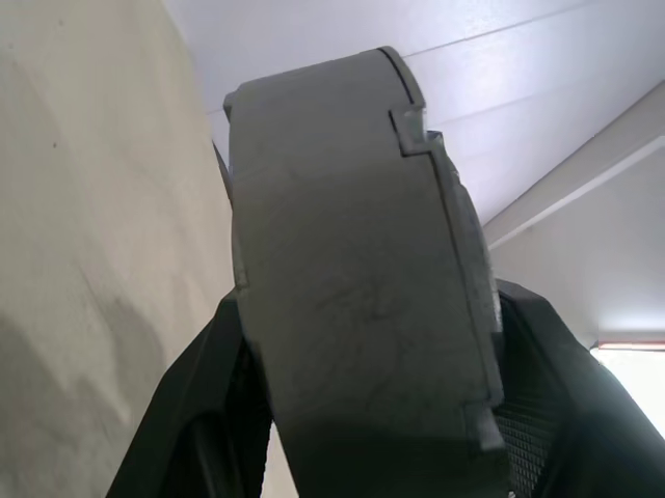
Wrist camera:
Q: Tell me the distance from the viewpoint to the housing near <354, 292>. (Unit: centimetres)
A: 6 centimetres
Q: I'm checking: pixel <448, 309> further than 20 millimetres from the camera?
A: Yes
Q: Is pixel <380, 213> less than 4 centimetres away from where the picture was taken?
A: No
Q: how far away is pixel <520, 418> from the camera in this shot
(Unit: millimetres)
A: 69 millimetres
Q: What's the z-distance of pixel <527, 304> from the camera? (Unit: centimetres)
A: 7 centimetres
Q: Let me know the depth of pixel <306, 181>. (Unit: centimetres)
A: 7 centimetres
